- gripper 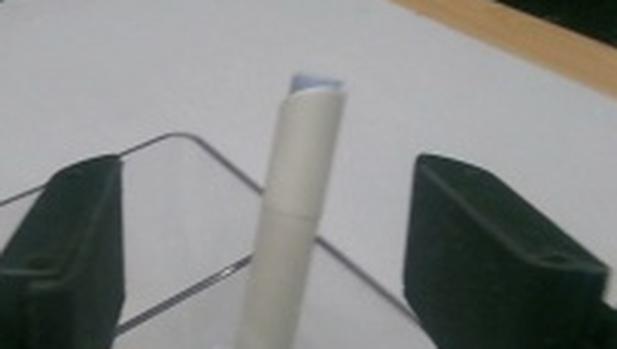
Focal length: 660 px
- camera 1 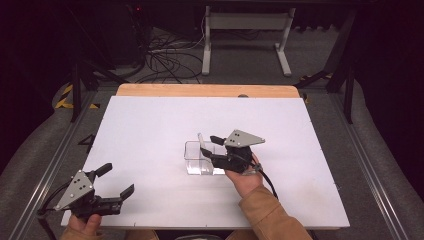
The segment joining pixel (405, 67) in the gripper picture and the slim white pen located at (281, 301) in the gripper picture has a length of 12.0 in.
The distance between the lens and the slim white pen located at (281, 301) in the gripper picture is 5.3 in.
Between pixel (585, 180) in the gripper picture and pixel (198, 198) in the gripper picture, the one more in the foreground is pixel (198, 198) in the gripper picture.
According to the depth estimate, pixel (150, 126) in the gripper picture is 13.7 in from the camera.
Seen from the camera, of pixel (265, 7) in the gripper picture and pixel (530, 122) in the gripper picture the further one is pixel (265, 7) in the gripper picture.
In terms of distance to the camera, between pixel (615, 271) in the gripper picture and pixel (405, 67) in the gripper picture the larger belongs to pixel (405, 67) in the gripper picture.
